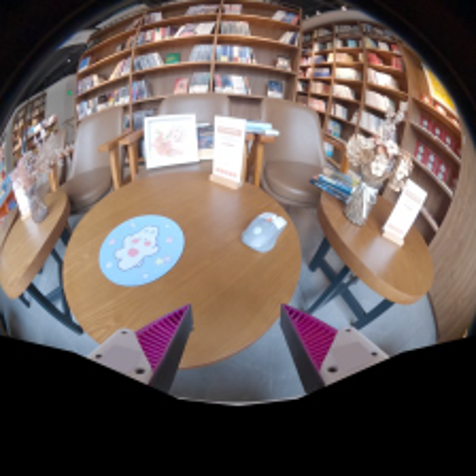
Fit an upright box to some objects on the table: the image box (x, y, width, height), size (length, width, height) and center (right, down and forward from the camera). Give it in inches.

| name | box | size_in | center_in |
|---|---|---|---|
| blue computer mouse | [242, 212, 45, 41] | [3.9, 2.4, 1.7] | [2.3, -0.5, 15.7] |

